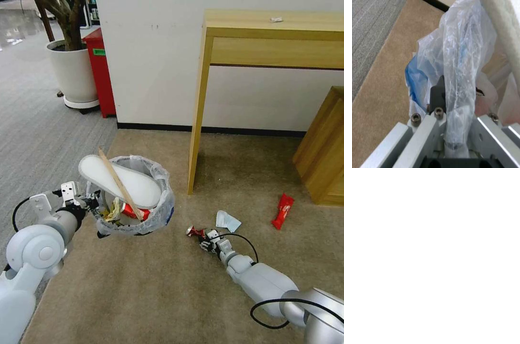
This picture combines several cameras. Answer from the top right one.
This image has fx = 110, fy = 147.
**Question:** What's the range from the camera to the spot at pixel (360, 77), in centimeters? Just the number.
**Answer:** 50

**Question:** What depth does the camera see the spot at pixel (372, 56) at, in centimeters? Just the number.
**Answer:** 57

**Question:** What depth does the camera see the spot at pixel (357, 78) at, in centimeters? Just the number.
**Answer:** 50

**Question:** Camera-to-spot at pixel (491, 143) range, in centimeters? Just the number.
**Answer:** 8

**Question:** What distance is the spot at pixel (429, 76) from the camera at, in centimeters? Just the number.
**Answer:** 16

